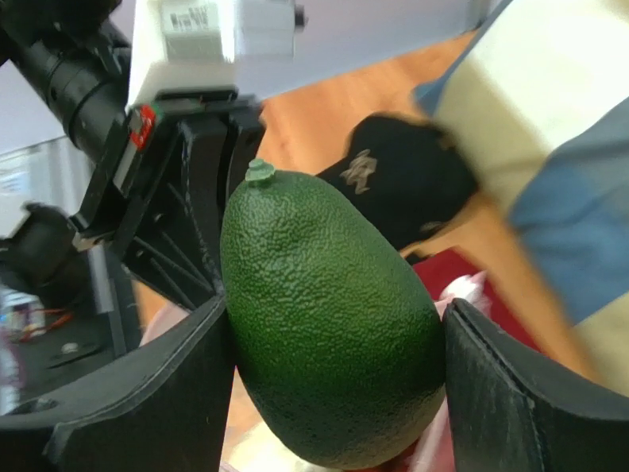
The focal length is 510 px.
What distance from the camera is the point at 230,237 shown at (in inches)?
5.17

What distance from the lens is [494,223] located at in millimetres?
669

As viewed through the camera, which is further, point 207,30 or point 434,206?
point 434,206

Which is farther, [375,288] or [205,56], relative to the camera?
[205,56]

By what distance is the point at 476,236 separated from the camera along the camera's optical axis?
662mm

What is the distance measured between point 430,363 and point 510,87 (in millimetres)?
532

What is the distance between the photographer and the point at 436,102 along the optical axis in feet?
2.222

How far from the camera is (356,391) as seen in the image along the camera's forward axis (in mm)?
118

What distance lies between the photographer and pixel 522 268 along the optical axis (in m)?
0.625

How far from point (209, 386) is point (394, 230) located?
54.0 cm

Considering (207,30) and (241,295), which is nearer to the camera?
(241,295)

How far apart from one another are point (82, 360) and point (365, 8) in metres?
0.675

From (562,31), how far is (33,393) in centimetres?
69.9

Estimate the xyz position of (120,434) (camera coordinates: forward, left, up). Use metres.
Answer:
(0.073, 0.028, -0.028)

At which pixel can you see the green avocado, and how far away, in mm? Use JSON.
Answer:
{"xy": [324, 287], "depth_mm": 118}

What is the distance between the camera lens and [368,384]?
0.387 ft

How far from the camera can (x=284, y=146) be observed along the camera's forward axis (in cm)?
79.4

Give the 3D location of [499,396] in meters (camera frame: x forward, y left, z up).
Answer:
(0.089, -0.033, -0.029)
